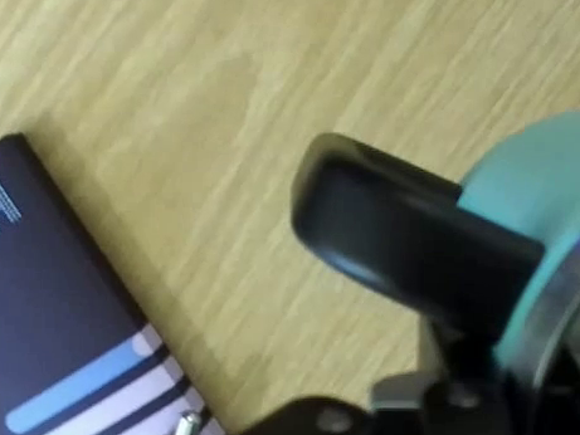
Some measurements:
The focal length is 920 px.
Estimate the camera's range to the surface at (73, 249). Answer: approx. 0.322 m
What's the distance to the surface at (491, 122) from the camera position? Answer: approx. 0.301 m
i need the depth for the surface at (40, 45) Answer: approx. 0.321 m
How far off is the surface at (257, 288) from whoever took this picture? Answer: approx. 0.327 m
